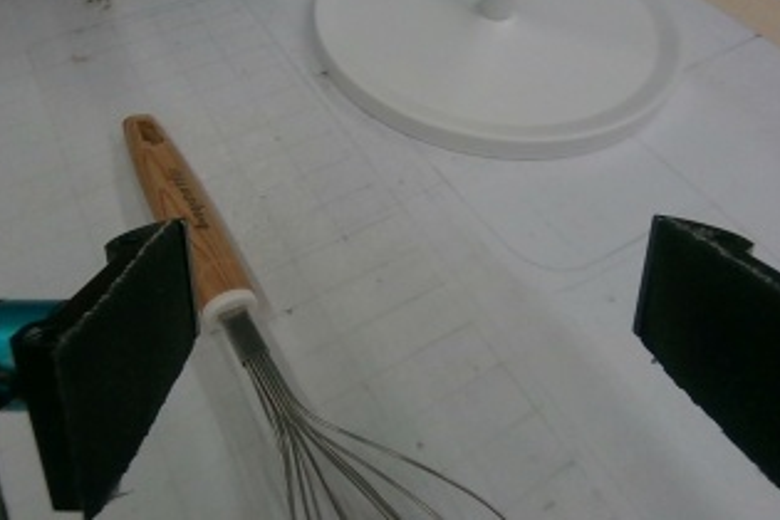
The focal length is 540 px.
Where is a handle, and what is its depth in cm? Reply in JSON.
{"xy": [179, 201], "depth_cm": 21.1}
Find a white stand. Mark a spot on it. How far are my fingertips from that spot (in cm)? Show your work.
Where the fingertips would meet: at (401, 253), depth ≈ 11.2 cm
White stand: at (496, 43), depth ≈ 29.2 cm
Ahead = object depth − fingertip depth = 29.2 − 11.2 = 18.0 cm
Right of the fingertips ≈ 6.6 cm
Down from the fingertips ≈ -10.4 cm
Straight-line distance = √(ahead² + right² + down²) = √(18.0² + 6.6² + (-10.4)²) = 21.8 cm
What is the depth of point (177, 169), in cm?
22.6
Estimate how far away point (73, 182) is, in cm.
24.5
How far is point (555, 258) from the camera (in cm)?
22.4
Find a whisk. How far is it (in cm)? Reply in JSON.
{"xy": [338, 486], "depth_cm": 17.2}
